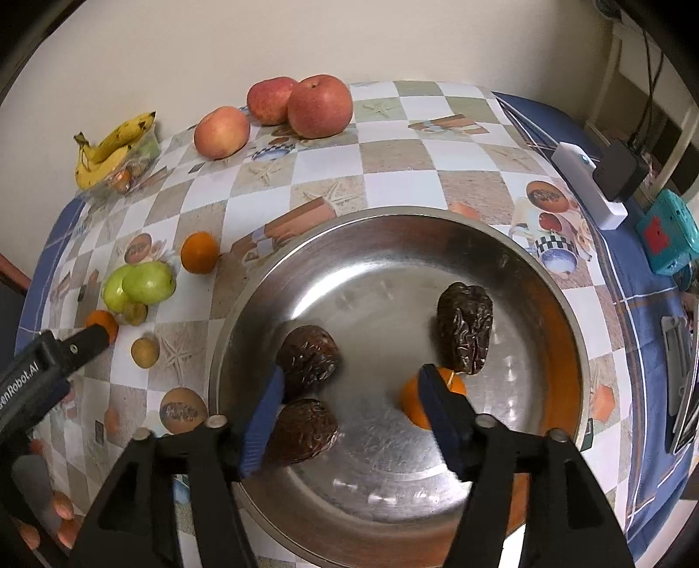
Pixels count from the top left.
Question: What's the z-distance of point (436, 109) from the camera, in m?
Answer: Roughly 0.277m.

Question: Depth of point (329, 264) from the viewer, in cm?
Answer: It's roughly 18.4cm from the lens.

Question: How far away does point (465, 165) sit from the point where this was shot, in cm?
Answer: The depth is 21.5cm.

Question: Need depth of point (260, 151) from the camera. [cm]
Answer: Its depth is about 27.1cm.

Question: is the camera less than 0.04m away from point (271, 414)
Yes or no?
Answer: No.

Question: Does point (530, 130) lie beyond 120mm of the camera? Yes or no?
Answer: Yes.

